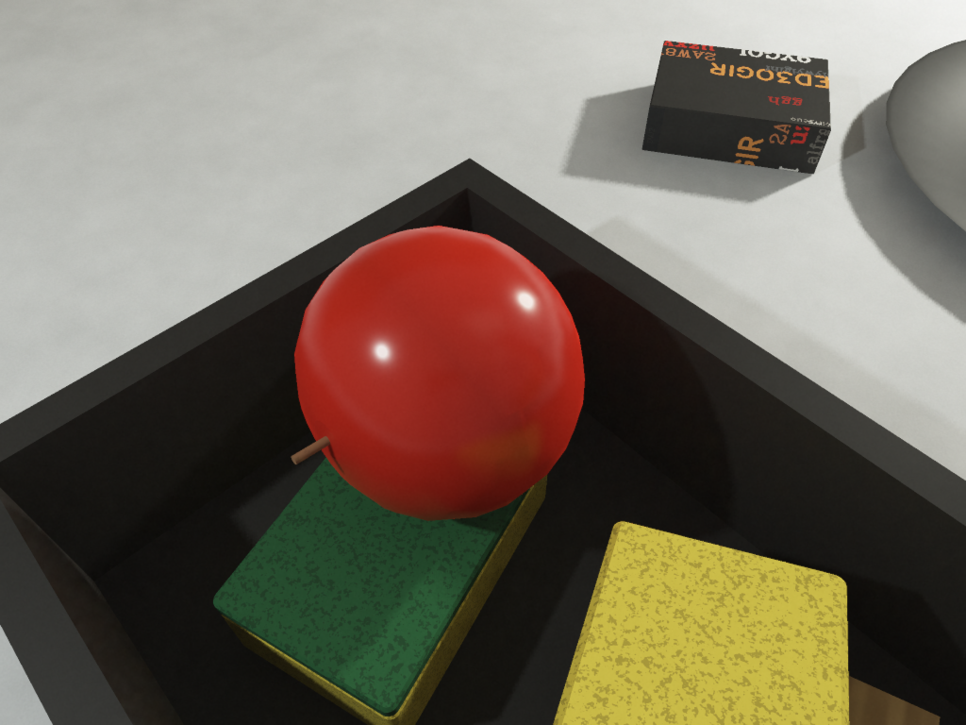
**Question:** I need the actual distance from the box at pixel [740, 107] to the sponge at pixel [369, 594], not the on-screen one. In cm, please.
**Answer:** 31.0

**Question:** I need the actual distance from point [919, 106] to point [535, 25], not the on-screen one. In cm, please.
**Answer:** 23.8

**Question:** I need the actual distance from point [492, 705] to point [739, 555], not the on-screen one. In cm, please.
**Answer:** 9.2

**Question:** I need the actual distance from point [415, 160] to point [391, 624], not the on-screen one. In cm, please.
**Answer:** 27.1

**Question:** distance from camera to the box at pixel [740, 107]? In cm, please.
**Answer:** 39.1

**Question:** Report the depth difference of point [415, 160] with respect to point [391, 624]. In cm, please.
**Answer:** 19.9

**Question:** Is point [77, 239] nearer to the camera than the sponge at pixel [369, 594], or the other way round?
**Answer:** sponge at pixel [369, 594]

